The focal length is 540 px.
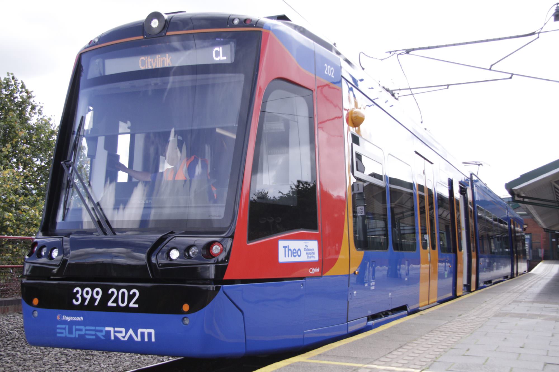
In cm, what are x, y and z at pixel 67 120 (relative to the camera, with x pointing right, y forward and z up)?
(-204, 523, 63)

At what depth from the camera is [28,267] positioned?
4719 millimetres

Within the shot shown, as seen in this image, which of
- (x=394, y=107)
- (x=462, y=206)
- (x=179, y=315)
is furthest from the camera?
(x=462, y=206)

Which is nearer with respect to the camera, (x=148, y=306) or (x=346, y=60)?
(x=148, y=306)

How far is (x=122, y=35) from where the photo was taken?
17.1ft

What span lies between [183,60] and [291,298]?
231cm

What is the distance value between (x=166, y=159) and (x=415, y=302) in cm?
491

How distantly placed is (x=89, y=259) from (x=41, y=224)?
2.96ft

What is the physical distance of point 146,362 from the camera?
7.46 m

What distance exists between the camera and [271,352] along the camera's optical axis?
14.8 feet

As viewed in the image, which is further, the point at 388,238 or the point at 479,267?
the point at 479,267

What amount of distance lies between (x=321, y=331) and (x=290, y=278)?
0.67 metres

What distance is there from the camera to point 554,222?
32344mm

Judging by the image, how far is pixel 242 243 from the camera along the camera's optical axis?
427cm

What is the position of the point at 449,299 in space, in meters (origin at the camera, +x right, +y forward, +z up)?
(3.62, 11.55, -2.42)

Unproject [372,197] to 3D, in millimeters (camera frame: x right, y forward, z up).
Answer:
(1103, 6473, -133)

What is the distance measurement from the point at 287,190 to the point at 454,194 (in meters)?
7.96

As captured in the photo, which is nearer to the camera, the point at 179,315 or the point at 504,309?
the point at 179,315

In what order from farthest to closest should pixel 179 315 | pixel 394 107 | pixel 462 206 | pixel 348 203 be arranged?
1. pixel 462 206
2. pixel 394 107
3. pixel 348 203
4. pixel 179 315

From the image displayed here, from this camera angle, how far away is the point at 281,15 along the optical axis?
540cm

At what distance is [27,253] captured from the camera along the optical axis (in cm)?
479

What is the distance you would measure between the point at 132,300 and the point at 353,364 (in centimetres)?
176

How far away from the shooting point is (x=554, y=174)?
13820mm
